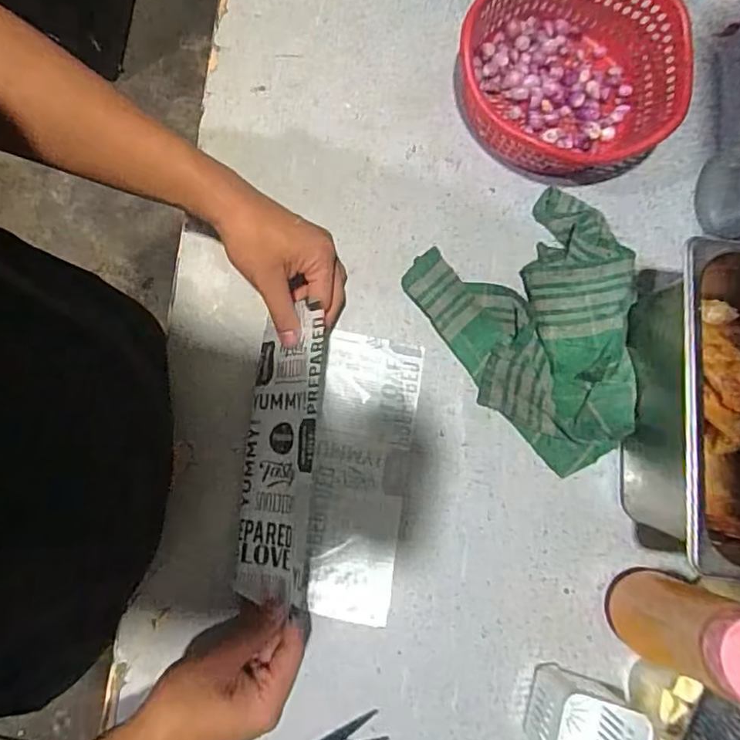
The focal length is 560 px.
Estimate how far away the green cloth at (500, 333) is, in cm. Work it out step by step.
Endpoints: (432, 248), (582, 470)
Physical span: about 26.6 cm
Apparent span = sqrt((582 - 432)^2 + (470 - 248)^2) = 268 px
Distance from the camera = focal length * physical span / apparent span = 560 * 26.6 / 268 = 55.6 cm
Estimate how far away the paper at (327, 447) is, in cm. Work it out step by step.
Endpoints: (352, 332), (315, 615)
Physical span: about 25.9 cm
Apparent span = sqrt((352 - 315)^2 + (615 - 332)^2) = 285 px
Distance from the camera = focal length * physical span / apparent span = 560 * 25.9 / 285 = 50.9 cm
